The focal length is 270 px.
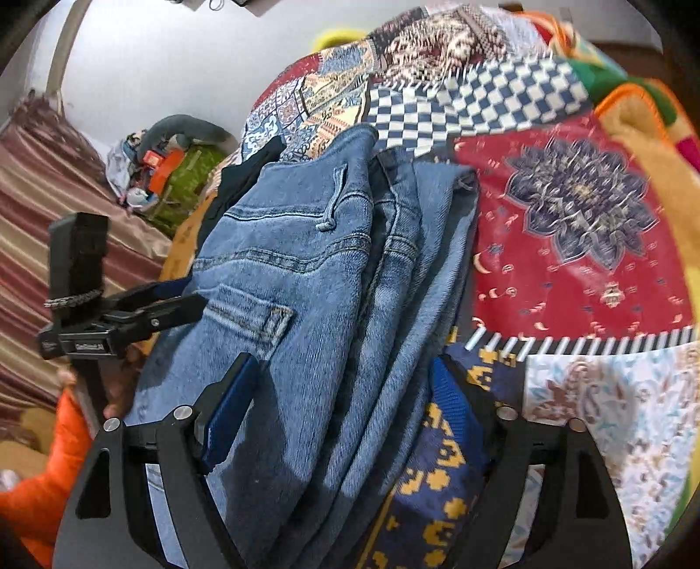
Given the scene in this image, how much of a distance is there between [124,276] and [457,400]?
5.975 feet

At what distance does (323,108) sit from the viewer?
0.299m

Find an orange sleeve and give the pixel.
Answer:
[47, 481]

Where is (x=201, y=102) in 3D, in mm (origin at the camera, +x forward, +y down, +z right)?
(1122, -1090, -817)

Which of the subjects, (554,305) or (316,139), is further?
(316,139)

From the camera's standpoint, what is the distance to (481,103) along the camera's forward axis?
0.198 m

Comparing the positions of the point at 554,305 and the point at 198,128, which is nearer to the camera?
the point at 554,305

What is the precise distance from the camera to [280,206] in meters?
0.175

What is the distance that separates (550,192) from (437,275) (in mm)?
105

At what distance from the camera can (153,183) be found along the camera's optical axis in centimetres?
114.8

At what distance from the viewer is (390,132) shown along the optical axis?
22.9 cm

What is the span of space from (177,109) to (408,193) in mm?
1769

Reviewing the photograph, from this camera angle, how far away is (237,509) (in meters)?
0.076

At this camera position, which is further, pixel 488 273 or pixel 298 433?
pixel 488 273

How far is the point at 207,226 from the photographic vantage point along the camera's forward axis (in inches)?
17.10

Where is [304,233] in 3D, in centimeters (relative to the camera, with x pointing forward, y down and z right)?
(14.7, -3.2, -2.1)

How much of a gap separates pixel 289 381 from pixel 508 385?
94 mm

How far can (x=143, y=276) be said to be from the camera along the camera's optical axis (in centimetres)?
136.0
